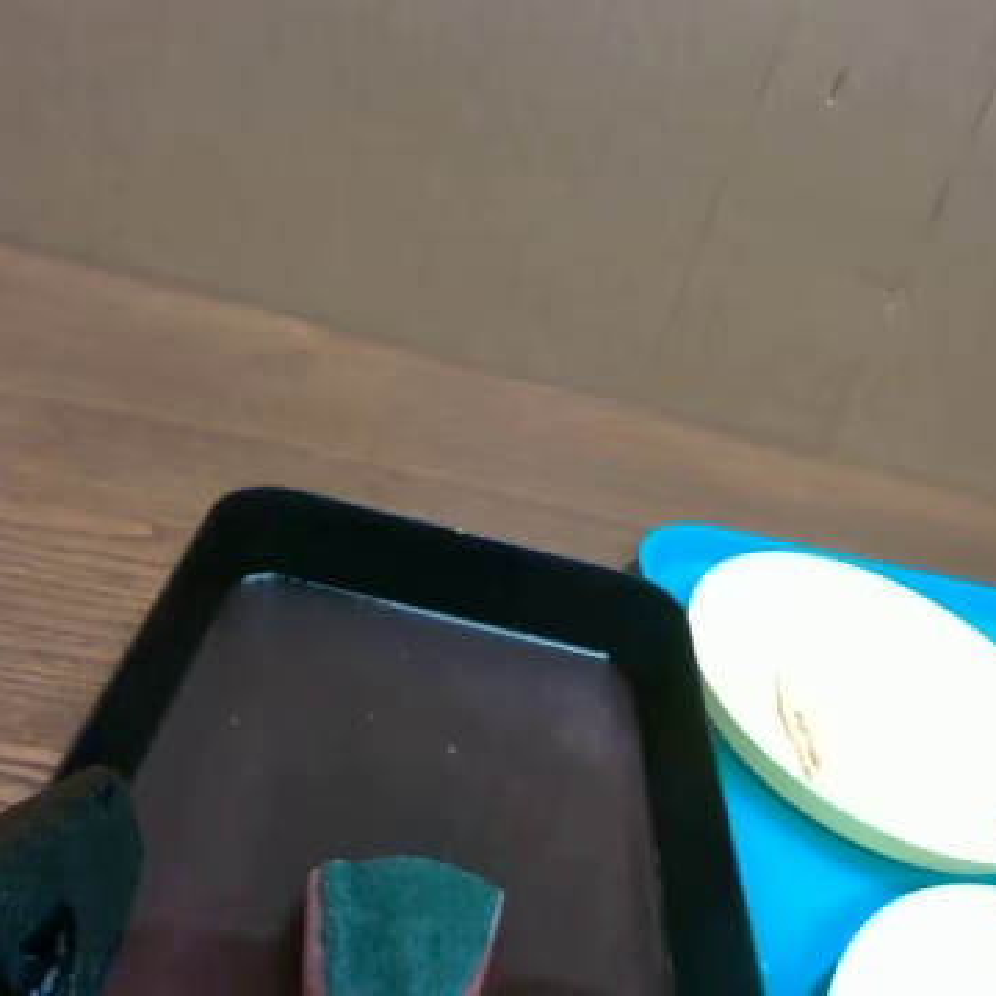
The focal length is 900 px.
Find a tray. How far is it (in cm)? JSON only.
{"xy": [402, 687], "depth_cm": 33.3}
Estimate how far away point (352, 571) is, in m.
0.359
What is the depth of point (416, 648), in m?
0.351
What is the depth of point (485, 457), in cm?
51.0
